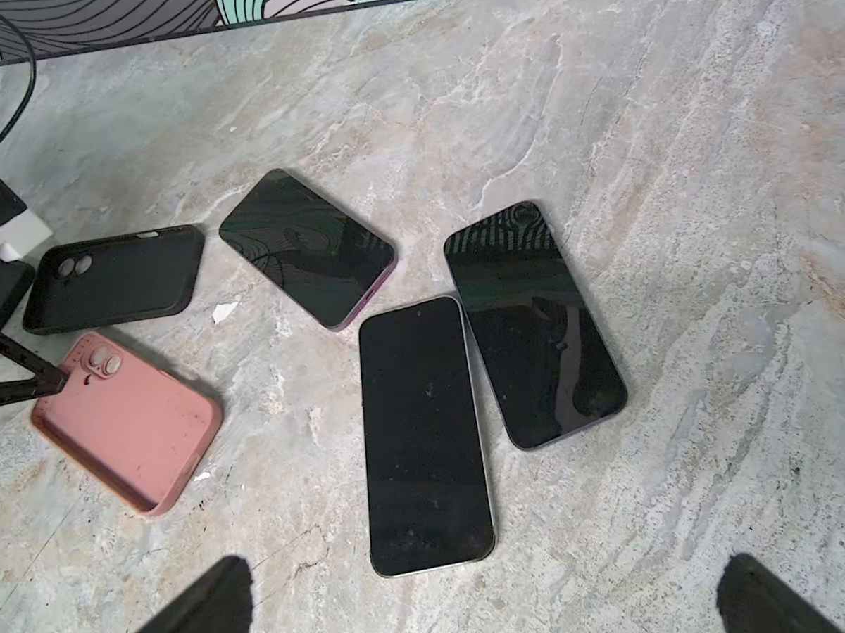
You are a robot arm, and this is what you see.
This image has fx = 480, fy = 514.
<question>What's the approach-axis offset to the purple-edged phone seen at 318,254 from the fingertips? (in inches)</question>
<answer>Something like 10.6 in.</answer>
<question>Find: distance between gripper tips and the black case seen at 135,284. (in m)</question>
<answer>Around 0.406 m to the black case seen at 135,284.</answer>
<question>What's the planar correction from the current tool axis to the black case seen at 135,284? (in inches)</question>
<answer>The sideways and vertical offset from the gripper's axis to the black case seen at 135,284 is 10.8 in to the left and 2.6 in down.</answer>
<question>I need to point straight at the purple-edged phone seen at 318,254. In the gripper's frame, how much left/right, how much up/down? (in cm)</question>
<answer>The alignment correction needed for the purple-edged phone seen at 318,254 in the gripper's own frame is 11.5 cm to the left and 3.5 cm down.</answer>
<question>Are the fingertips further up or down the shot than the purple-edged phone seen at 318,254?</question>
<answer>In the shot, the fingertips appear further down.</answer>
